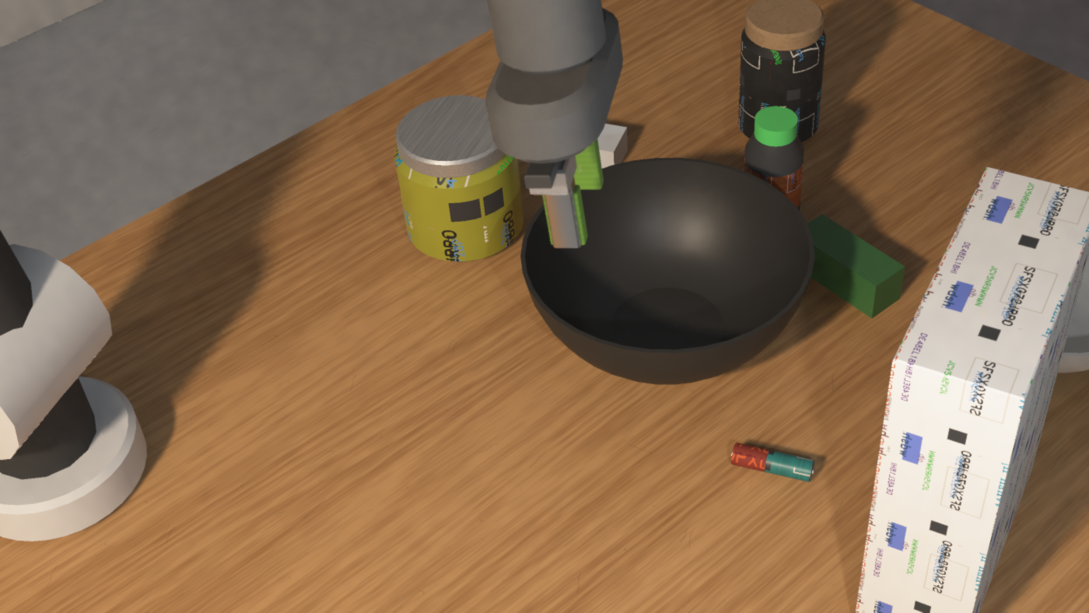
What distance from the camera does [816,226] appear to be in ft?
3.347

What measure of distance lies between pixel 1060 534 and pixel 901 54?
0.504m

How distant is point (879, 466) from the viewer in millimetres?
716

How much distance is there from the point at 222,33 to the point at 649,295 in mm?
1979

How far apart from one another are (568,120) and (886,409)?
0.827 ft

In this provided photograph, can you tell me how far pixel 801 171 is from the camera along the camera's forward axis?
3.413 ft

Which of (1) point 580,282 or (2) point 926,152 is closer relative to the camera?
(1) point 580,282

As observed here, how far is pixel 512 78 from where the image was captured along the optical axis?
0.543m

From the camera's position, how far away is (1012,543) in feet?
2.794

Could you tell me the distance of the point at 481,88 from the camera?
4.009ft

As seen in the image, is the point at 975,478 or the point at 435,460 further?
the point at 435,460

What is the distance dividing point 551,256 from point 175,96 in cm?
182.5

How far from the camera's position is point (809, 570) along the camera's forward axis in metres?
0.847

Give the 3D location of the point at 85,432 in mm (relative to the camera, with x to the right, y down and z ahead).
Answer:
(-288, 79, 901)

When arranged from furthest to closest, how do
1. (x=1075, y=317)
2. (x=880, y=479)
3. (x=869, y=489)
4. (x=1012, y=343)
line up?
1. (x=1075, y=317)
2. (x=869, y=489)
3. (x=880, y=479)
4. (x=1012, y=343)

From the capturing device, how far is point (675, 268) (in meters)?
1.031

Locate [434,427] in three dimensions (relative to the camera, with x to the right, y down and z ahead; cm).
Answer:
(-7.3, 8.0, 94.8)
